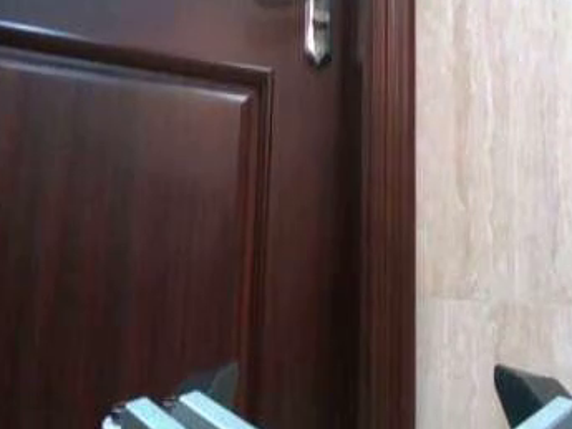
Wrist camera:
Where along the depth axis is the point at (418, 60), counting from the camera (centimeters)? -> Approx. 78.8 cm
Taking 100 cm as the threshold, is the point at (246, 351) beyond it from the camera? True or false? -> False
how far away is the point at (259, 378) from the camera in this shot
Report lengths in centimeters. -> Approx. 77.8 cm
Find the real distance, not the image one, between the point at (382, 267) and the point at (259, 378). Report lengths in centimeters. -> Approx. 21.5 cm
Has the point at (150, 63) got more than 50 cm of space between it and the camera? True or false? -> True
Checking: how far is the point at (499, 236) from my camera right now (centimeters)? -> Approx. 77.7 cm
